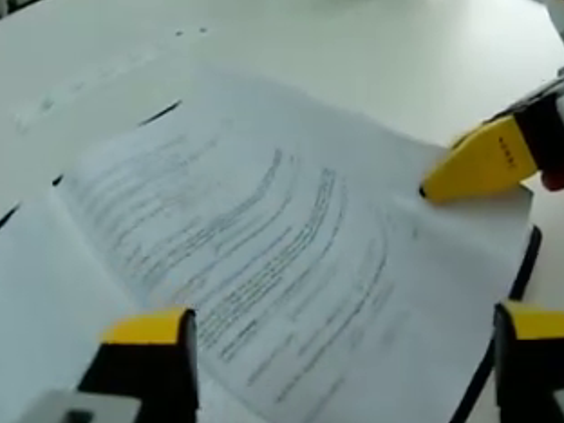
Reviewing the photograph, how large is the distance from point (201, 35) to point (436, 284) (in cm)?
41.7

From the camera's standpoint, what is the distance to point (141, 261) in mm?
220

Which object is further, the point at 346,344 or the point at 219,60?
the point at 219,60

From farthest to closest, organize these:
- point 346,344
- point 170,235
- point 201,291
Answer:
point 170,235 > point 201,291 > point 346,344

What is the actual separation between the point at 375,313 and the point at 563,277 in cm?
13.0

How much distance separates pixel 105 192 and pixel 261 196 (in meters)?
0.115

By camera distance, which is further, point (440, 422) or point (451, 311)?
point (451, 311)

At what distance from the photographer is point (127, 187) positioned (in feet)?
0.852

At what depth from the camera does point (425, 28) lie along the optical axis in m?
0.452

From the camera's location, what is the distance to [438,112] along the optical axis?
1.040 ft

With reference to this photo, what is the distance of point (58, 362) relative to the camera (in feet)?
0.583

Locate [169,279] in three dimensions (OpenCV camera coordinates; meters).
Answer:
(-0.065, 0.041, 0.212)

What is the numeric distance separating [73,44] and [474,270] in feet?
1.888

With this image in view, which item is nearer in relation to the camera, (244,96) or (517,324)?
(517,324)

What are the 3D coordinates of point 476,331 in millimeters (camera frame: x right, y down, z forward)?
(97, 67, 174)

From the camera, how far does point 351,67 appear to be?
376 millimetres

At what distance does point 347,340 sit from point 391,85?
10.43 inches

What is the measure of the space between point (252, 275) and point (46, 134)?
0.878 ft

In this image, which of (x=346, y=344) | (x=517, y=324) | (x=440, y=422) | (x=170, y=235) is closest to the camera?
(x=517, y=324)

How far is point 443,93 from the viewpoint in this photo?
1.114ft

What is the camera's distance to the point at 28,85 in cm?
39.6

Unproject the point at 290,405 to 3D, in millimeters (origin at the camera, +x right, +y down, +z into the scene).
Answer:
(0, 92, 163)

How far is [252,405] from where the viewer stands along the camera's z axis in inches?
6.47
